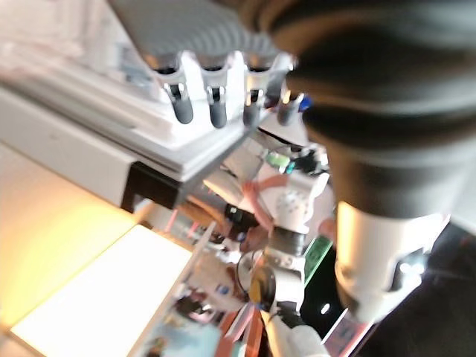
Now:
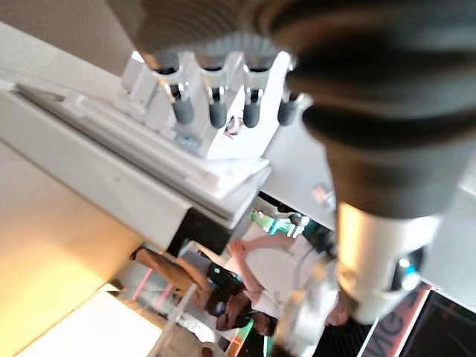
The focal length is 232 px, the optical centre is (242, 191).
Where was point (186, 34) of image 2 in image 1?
on the gripper
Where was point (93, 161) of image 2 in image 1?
[27, 117]
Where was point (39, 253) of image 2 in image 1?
[69, 197]
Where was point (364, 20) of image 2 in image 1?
on the gripper
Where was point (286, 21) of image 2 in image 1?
on the gripper
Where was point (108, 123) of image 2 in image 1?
[41, 67]
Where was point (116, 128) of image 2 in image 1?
[51, 72]
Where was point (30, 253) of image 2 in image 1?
[60, 198]
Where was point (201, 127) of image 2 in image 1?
hidden
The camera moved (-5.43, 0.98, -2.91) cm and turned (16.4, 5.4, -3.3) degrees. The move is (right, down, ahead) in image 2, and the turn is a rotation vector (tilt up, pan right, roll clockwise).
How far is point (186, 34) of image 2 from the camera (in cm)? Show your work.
Match in image 1: it moves with the camera, so can't triangulate
Estimated depth ≈ 7.5 cm
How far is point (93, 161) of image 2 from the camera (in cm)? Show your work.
Match in image 1: (27, 117)
Lens distortion: small
Without the rotation = (27, 117) rotated by (-16.4, -5.4, 3.3) degrees = (0, 169)
Parallax in x = 0 − 93 = -93 px
Pixels from centre = 0 − 242 = -242 px
Depth = (focal length × move right − pixels from centre × move ahead) / parallax = (232 × (-5.43) − (-242) × (-2.91)) / (-93) = (-1259.76 − 704.22) / (-93) = -1963.98 / (-93) = 21.1 cm
